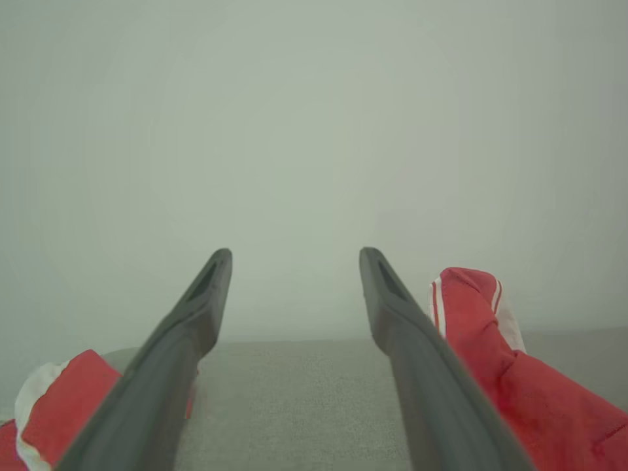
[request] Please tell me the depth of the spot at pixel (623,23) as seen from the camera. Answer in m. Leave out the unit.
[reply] 0.594
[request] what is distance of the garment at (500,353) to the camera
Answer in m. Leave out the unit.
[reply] 0.303
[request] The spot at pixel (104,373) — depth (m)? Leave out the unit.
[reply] 0.344
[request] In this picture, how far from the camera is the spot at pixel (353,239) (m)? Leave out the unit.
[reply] 0.637
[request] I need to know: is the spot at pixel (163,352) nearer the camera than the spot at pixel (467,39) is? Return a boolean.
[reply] true
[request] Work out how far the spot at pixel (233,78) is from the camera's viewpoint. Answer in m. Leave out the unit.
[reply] 0.566
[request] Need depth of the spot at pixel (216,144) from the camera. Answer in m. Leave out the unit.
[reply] 0.584
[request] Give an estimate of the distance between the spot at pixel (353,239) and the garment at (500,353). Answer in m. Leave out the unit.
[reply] 0.364
